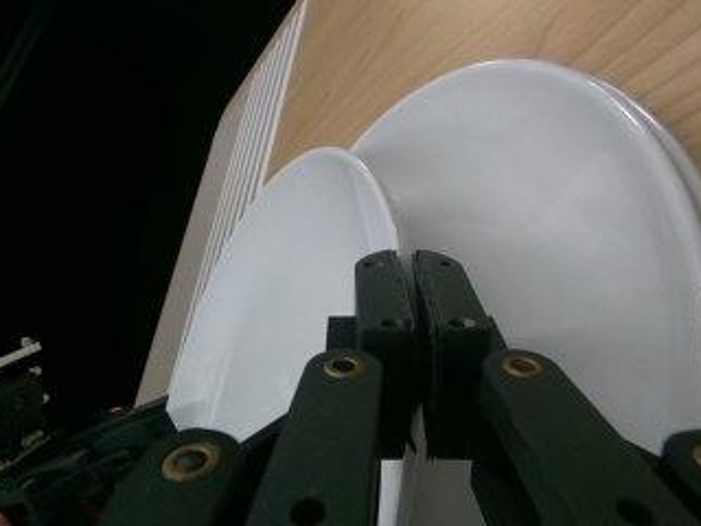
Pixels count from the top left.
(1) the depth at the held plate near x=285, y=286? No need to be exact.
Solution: The held plate near x=285, y=286 has a depth from the camera of 9 inches.
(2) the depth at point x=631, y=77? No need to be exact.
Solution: Point x=631, y=77 has a depth from the camera of 5 inches.
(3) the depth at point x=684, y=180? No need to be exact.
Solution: Point x=684, y=180 has a depth from the camera of 3 inches.
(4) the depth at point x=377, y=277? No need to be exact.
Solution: Point x=377, y=277 has a depth from the camera of 4 inches.
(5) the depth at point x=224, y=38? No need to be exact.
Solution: Point x=224, y=38 has a depth from the camera of 55 inches.
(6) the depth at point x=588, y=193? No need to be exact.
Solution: Point x=588, y=193 has a depth from the camera of 5 inches.
